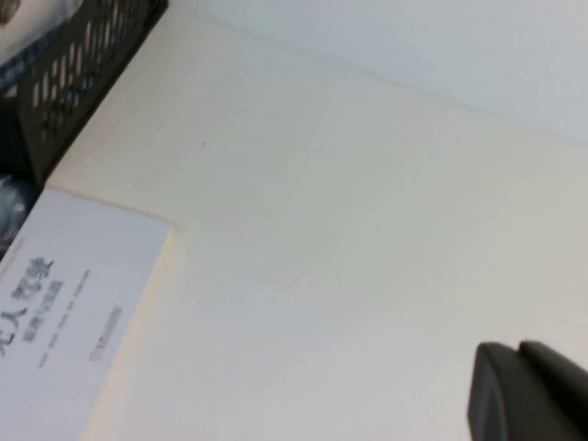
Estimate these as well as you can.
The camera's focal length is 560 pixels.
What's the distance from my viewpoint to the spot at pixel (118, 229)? approximately 432mm
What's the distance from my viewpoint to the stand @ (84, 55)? approximately 452mm
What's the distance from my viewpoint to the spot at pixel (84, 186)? approximately 457mm
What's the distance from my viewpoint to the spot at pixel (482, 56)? approximately 546mm
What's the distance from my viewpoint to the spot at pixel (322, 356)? approximately 416mm
